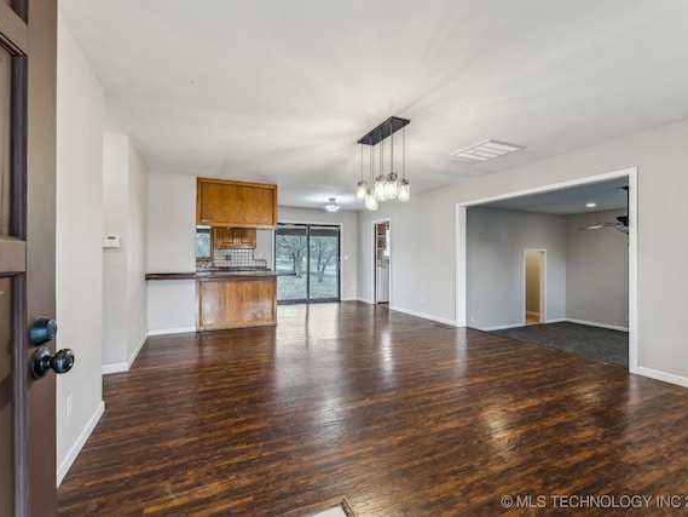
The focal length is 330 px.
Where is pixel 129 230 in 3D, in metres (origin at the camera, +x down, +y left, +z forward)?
(-0.30, 2.35, 3.49)

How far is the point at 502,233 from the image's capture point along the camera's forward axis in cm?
723

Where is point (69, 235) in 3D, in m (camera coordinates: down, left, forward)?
(-0.13, 1.61, 1.86)

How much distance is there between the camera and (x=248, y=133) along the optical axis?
11.3 feet

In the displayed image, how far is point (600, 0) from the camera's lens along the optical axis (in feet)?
5.71

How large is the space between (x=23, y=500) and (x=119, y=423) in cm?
202

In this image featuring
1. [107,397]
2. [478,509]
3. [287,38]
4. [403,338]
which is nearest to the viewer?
[478,509]

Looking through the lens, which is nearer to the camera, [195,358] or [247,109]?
[247,109]

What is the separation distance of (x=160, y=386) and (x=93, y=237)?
156cm

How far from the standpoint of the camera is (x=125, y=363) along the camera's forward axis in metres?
3.40

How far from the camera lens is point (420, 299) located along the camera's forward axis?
6.85m

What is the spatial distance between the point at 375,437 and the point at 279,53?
8.73 feet

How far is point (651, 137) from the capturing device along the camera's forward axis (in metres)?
3.47

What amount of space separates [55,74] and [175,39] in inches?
54.0

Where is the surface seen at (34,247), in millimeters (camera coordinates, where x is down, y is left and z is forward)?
(-27, 772, 787)

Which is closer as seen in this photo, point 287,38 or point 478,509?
point 478,509

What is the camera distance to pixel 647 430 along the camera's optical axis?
7.99 ft

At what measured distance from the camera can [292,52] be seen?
2.10 metres

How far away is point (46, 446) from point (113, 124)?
10.8 ft

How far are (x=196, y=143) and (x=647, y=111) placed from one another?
4513 mm

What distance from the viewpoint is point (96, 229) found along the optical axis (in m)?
2.32

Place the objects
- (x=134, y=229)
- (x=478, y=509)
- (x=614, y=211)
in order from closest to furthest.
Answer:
(x=478, y=509) → (x=134, y=229) → (x=614, y=211)

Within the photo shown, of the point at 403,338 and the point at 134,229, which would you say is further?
the point at 403,338
